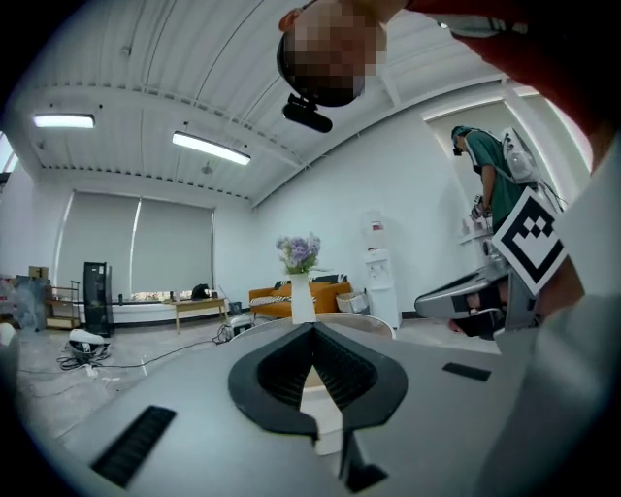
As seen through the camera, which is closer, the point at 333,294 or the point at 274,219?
the point at 333,294

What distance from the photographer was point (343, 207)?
2109mm

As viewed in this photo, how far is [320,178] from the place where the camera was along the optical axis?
2.408 meters

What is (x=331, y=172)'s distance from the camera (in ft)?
7.429

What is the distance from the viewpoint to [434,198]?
1.330 metres

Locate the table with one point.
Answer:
(371, 326)

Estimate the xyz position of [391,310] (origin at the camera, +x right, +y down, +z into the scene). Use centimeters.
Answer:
(84.7, 60.0, 135.5)

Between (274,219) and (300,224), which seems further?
(274,219)

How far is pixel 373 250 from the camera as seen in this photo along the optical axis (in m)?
1.541

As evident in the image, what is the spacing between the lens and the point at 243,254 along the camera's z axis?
3433 mm

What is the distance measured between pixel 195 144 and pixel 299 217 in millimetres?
2015

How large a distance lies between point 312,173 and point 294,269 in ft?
8.240

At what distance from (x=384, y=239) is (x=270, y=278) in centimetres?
252.0

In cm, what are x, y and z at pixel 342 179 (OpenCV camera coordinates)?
(50.5, -114.8, 213.5)

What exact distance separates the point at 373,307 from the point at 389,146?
6.977 feet

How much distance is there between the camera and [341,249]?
2.121 meters

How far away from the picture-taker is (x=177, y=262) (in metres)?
2.420
